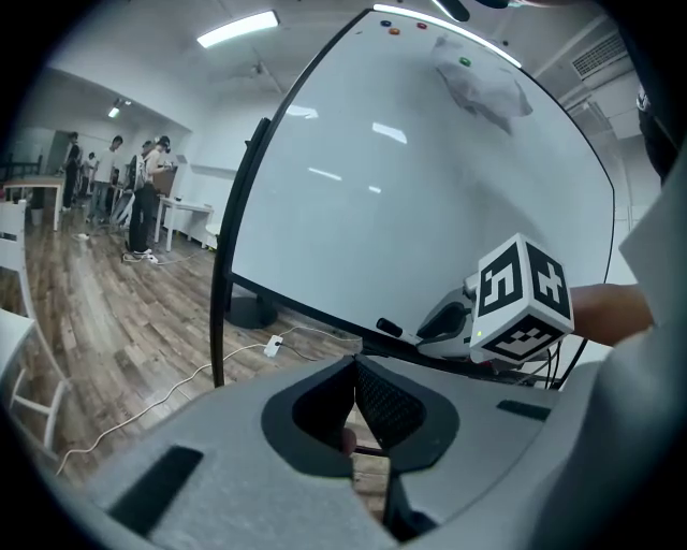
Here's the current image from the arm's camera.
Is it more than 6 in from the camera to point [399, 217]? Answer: yes
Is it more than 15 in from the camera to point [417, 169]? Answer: no
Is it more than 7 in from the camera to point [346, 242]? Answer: yes
